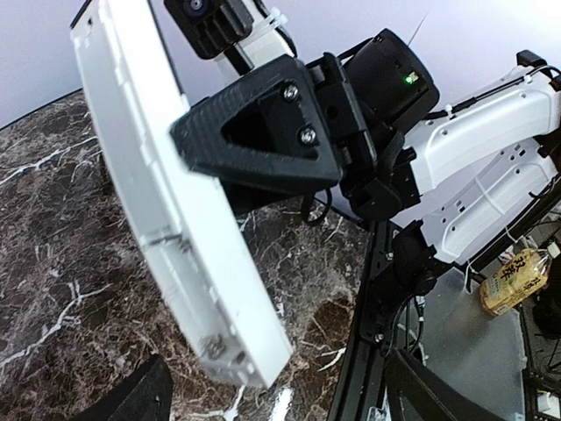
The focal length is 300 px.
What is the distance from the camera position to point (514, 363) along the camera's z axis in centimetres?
47.0

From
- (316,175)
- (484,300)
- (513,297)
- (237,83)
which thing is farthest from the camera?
(484,300)

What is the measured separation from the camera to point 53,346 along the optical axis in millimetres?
243

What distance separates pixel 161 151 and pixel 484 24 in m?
0.555

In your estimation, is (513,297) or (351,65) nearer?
(351,65)

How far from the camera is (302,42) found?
490 mm

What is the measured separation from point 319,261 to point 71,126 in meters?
0.517

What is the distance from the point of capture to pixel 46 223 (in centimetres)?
33.2

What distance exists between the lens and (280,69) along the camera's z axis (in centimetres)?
12.1

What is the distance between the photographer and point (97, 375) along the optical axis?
9.72 inches

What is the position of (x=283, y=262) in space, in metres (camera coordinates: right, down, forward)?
(0.016, 0.077, 0.450)

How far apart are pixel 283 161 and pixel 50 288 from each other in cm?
33.7

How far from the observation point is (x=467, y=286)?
1.923ft

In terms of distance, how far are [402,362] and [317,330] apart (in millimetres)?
333

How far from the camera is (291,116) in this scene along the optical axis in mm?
127

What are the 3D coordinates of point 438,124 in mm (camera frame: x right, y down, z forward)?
(148, -77, 234)

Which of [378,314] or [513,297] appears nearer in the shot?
[378,314]

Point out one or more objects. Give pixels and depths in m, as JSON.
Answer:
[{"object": "yellow-labelled bottle", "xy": [513, 276], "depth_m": 0.500}]
